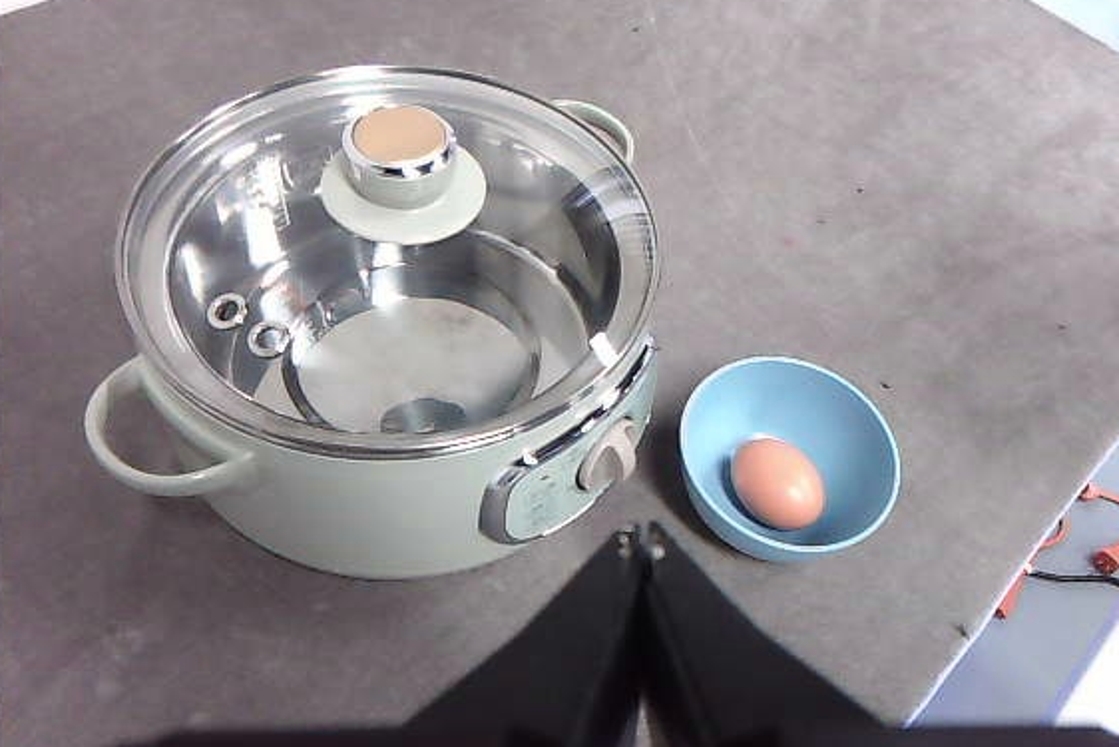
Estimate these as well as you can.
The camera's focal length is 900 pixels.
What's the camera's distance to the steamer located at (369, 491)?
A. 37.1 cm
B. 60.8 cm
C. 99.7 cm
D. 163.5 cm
A

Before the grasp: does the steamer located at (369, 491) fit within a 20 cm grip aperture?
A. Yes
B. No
B

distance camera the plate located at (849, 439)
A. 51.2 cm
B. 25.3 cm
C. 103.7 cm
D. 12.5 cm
A

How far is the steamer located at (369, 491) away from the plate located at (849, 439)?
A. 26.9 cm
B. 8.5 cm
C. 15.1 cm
A

